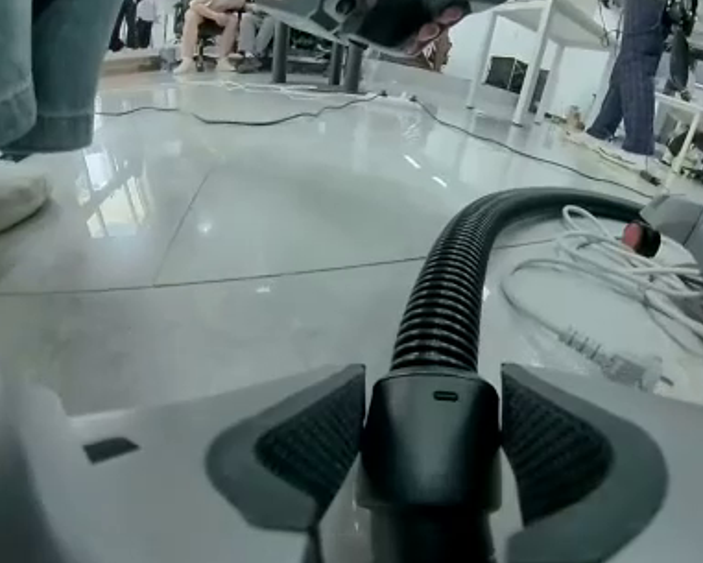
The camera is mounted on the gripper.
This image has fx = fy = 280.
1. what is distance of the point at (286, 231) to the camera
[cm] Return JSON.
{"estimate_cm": 24.6}
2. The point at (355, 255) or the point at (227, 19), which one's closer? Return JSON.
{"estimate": "point at (355, 255)"}
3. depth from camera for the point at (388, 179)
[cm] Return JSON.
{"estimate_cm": 35.1}
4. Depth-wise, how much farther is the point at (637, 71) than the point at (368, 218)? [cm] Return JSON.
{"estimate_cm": 30.0}
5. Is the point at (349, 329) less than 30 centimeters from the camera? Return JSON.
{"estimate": true}
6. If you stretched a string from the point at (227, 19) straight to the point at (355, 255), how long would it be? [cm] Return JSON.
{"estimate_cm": 318.4}
